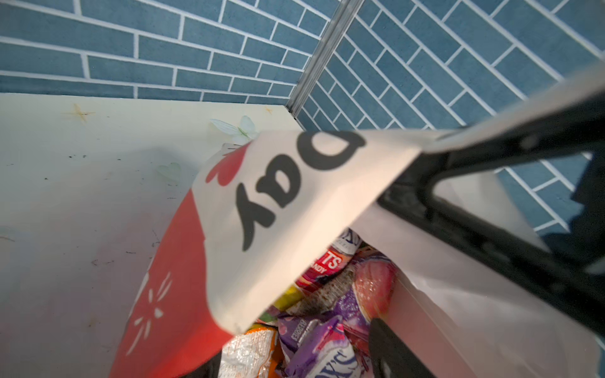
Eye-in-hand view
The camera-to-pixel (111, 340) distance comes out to 20 centimetres.
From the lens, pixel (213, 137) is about 41 centimetres away.
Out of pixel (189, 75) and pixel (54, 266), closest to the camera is pixel (54, 266).
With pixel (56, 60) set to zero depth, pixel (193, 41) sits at 8 centimetres.
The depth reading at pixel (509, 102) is 39 centimetres.
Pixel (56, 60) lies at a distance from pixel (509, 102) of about 72 centimetres.
